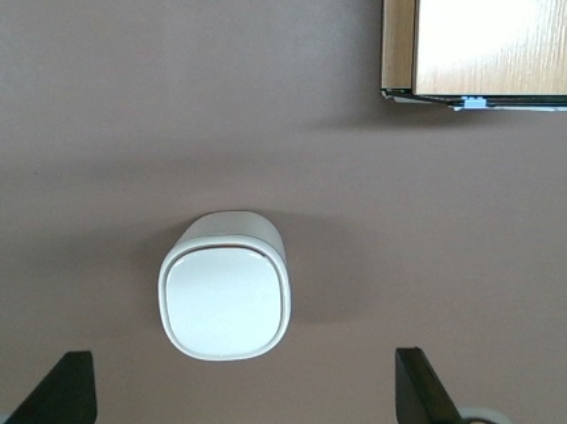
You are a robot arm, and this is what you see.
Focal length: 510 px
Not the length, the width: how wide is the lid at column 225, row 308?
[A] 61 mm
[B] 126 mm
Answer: B
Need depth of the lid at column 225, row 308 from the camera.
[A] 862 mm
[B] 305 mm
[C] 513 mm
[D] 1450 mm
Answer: C
